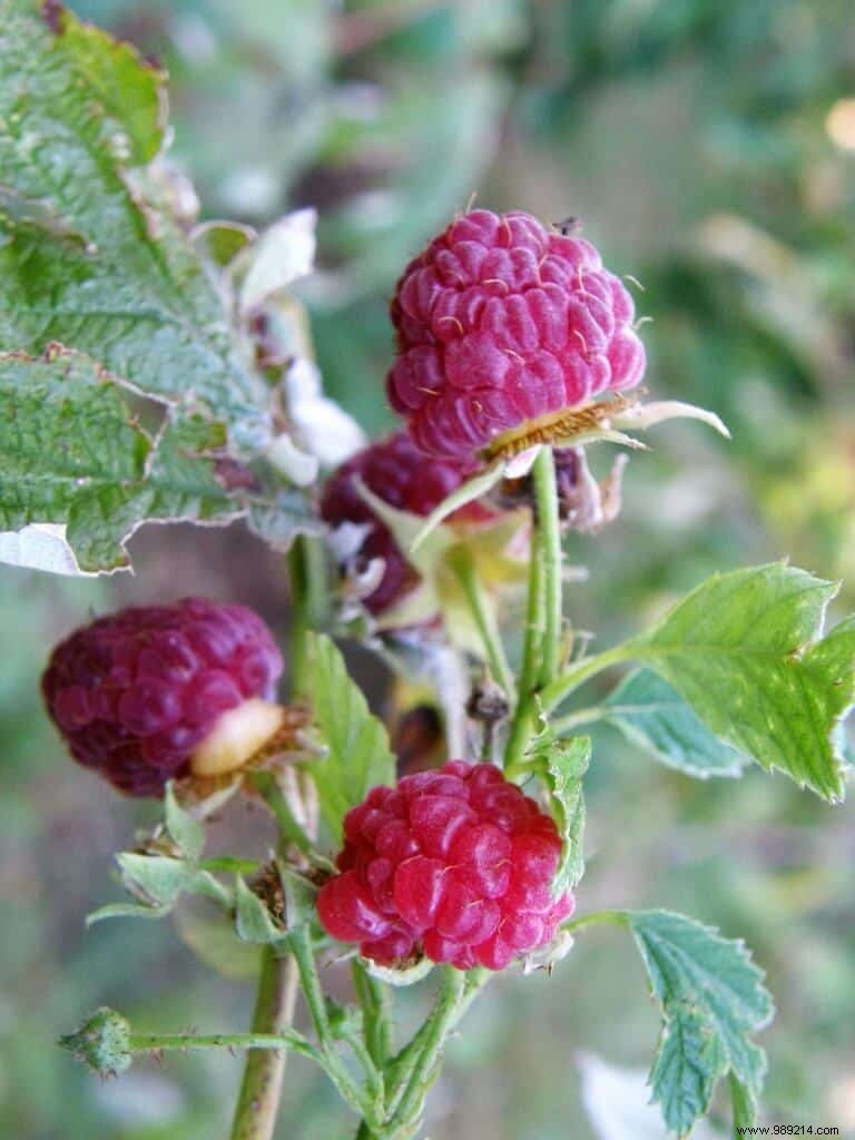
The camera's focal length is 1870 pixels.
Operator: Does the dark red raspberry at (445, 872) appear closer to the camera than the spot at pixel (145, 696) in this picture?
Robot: yep
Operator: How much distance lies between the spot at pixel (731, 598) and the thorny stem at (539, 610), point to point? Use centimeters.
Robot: 1.5
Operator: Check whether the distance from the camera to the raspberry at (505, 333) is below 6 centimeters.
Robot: nope
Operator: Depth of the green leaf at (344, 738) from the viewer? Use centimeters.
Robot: 15.0
